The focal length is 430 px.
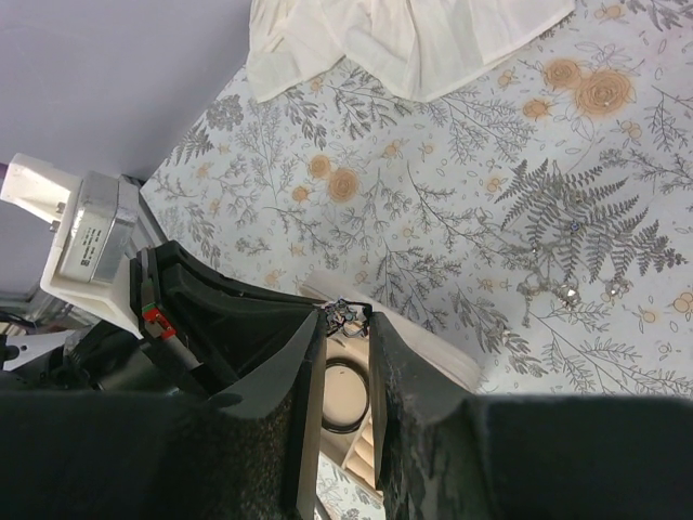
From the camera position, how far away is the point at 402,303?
43.1 cm

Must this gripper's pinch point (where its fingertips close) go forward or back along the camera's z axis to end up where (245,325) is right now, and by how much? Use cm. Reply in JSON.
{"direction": "forward", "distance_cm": 11.1}

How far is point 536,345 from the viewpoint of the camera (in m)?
0.373

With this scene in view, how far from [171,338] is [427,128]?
0.336 metres

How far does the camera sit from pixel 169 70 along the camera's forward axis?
565 mm

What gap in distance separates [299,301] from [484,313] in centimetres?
19.2

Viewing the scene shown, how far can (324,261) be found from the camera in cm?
47.5

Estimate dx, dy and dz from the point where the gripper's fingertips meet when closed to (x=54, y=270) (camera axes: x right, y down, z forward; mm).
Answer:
(-129, -16, 34)

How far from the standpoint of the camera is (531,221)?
38.8 centimetres

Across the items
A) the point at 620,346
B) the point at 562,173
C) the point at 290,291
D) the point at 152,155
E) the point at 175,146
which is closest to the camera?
the point at 620,346

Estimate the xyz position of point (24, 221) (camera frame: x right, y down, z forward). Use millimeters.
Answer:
(-471, -63, 605)

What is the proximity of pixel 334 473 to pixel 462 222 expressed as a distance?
0.288 metres

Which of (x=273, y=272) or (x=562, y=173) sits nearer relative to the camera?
(x=562, y=173)

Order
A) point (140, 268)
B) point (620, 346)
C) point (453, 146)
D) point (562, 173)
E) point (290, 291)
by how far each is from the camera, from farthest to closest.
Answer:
point (290, 291)
point (453, 146)
point (562, 173)
point (620, 346)
point (140, 268)

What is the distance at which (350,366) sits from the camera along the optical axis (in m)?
0.432

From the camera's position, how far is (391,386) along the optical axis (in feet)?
0.273

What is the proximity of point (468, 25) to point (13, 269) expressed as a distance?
2.378 feet

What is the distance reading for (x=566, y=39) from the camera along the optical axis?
1.298 ft

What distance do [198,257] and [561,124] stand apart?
17.52 inches

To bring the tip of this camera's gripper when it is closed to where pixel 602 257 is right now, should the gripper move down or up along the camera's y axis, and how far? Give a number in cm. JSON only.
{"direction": "up", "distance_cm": 2.5}

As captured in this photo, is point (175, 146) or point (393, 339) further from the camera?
point (175, 146)

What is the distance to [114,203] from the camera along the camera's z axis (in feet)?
0.613

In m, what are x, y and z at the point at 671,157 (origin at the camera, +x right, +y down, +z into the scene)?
(0.267, -0.089, 0.348)

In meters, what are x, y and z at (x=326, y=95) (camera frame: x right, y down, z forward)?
(-0.028, -0.201, 0.503)

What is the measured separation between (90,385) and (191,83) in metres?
0.496

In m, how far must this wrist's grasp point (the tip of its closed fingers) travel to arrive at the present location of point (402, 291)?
0.288

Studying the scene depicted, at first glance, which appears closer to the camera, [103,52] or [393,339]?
[393,339]
